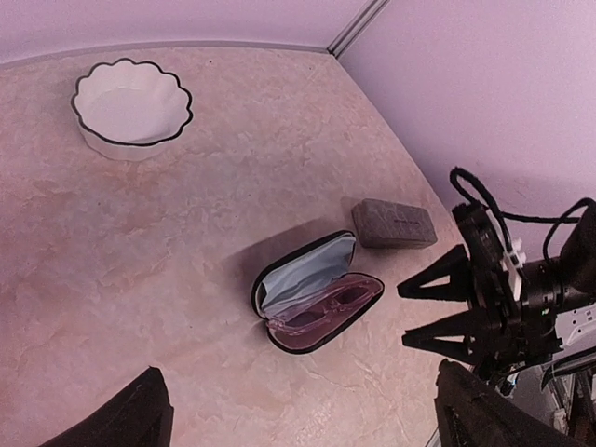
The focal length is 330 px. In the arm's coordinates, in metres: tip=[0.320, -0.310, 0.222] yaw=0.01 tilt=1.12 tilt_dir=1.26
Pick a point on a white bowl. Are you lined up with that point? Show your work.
White bowl: pixel (131, 106)
Where the gripper would land, going straight down: (173, 396)
Gap right in the picture ≈ -0.113 m
Gap up in the picture ≈ 0.302 m
Picture right, in the arm's axes = (cos(yaw), sin(yaw)) = (cos(0.01), sin(0.01)) = (1.000, 0.010)
Picture up, in the arm's axes = (-sin(yaw), cos(yaw)) = (-0.010, 1.000)
Move = gap right × picture right + gap up × picture up = -0.113 × (1.000, 0.010) + 0.302 × (-0.010, 1.000) = (-0.116, 0.301) m
Target = tip + move = (0.320, -0.310) + (-0.116, 0.301) = (0.204, -0.009) m
Length of the move = √((-0.116)² + 0.301²) = 0.323 m
Lined up (within 0.02 m)? 0.323 ≥ 0.02, so no
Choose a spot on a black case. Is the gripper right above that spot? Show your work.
Black case: pixel (319, 242)
Where the gripper would land, going straight down: (173, 396)
Gap right in the picture ≈ 0.128 m
Gap up in the picture ≈ 0.167 m
Picture right, in the arm's axes = (cos(yaw), sin(yaw)) = (cos(0.01), sin(0.01)) = (1.000, 0.010)
Picture up, in the arm's axes = (-sin(yaw), cos(yaw)) = (-0.010, 1.000)
Move = gap right × picture right + gap up × picture up = 0.128 × (1.000, 0.010) + 0.167 × (-0.010, 1.000) = (0.126, 0.168) m
Target = tip + move = (0.320, -0.310) + (0.126, 0.168) = (0.446, -0.142) m
Length of the move = √(0.126² + 0.168²) = 0.210 m
Lined up (within 0.02 m)? 0.210 ≥ 0.02, so no
